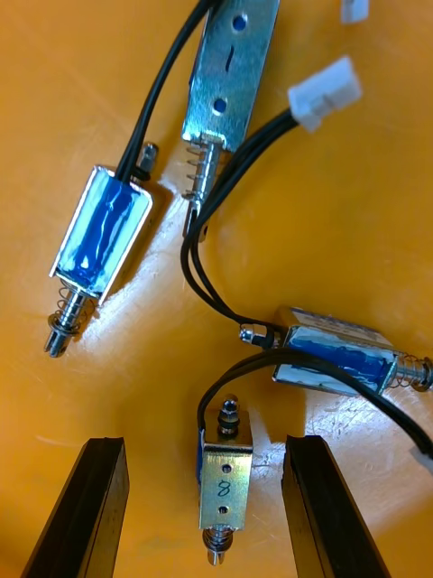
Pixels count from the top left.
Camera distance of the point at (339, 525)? 7.2 cm
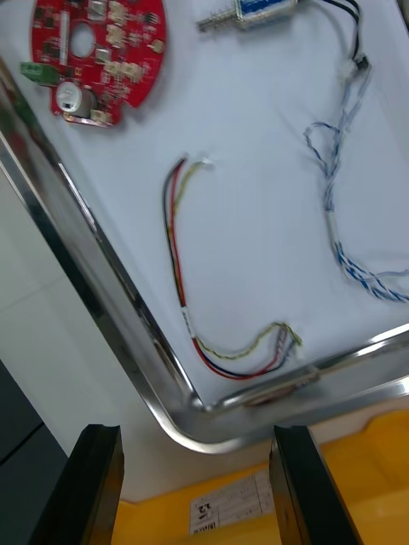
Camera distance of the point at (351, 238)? 20.9 cm
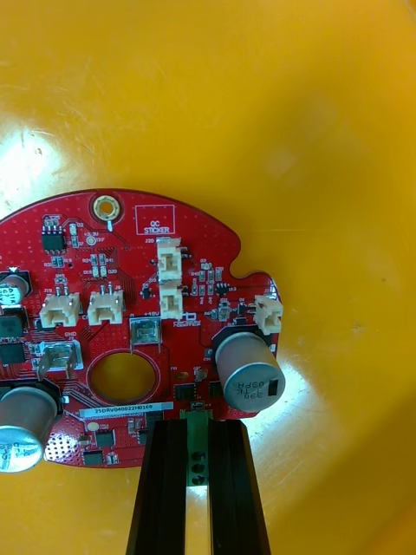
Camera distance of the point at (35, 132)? 8.9 cm
